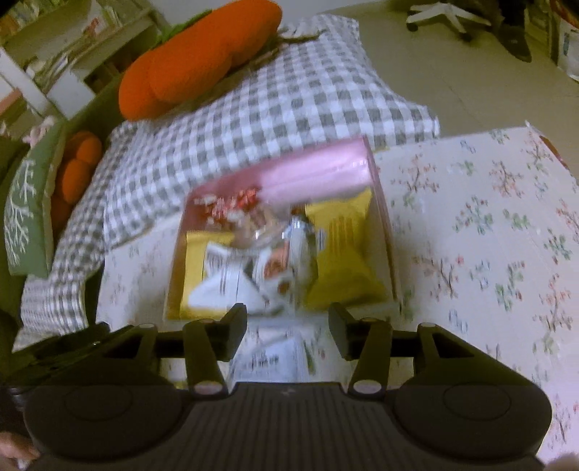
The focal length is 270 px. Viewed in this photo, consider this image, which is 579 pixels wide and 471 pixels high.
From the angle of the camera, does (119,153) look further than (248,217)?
Yes

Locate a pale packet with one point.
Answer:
[271, 357]

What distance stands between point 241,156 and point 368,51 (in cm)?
123.5

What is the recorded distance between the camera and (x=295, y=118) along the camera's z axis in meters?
0.32

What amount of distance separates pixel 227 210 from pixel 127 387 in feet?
0.94

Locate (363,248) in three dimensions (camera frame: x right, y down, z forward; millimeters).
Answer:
(65, 2, 222)

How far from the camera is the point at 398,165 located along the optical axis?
0.30 metres

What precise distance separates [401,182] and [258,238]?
177 mm

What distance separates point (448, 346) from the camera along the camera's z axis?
0.07 meters

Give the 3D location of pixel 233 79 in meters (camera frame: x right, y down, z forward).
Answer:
(-0.092, -0.290, 0.398)

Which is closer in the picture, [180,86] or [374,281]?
[374,281]

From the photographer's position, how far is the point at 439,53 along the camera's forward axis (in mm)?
880

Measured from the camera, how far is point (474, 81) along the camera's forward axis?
73.4 centimetres

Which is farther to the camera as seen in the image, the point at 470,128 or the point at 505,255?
the point at 470,128

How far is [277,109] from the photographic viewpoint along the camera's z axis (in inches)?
12.97

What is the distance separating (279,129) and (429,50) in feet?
4.02

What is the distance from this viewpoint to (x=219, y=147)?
0.35 metres

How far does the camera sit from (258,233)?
30.0 cm
